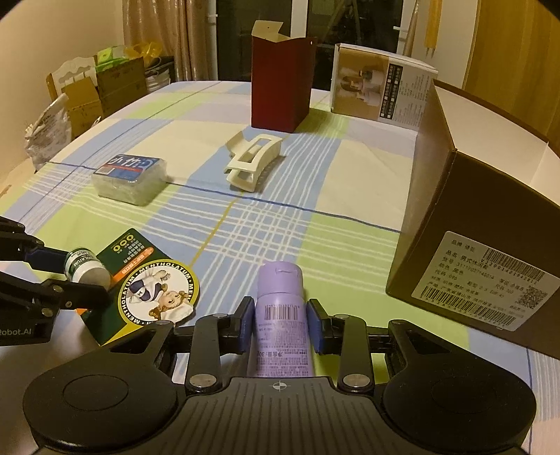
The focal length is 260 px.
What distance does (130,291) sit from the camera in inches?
6.63

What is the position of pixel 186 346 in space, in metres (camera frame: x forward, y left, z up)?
(0.083, 0.034, -0.043)

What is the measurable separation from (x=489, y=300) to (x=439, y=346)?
0.11 m

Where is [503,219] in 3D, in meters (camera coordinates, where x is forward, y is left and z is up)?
(0.099, -0.116, 0.006)

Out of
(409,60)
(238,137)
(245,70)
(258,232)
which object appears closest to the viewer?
(258,232)

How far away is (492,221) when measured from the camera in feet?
0.34

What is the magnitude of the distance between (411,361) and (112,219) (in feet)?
0.89

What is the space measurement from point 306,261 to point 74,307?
0.566 ft

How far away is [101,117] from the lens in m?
0.89

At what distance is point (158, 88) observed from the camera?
4.052 feet

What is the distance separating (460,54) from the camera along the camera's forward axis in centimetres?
43.5

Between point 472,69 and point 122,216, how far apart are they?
0.72m

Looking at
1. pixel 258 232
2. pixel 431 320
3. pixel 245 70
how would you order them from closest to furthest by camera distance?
pixel 431 320
pixel 258 232
pixel 245 70

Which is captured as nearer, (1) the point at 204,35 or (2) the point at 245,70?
(1) the point at 204,35

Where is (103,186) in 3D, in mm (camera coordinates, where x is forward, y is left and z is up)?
(246, 199, 50)

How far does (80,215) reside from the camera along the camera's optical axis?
0.23 metres

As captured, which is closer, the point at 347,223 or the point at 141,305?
the point at 141,305

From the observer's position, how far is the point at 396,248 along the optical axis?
21.0cm

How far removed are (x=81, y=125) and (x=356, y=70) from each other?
1.18 m

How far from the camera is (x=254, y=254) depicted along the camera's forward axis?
0.665 feet

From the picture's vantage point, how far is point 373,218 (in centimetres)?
24.0

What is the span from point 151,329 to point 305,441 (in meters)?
0.07

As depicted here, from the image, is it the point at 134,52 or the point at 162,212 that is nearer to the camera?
the point at 162,212
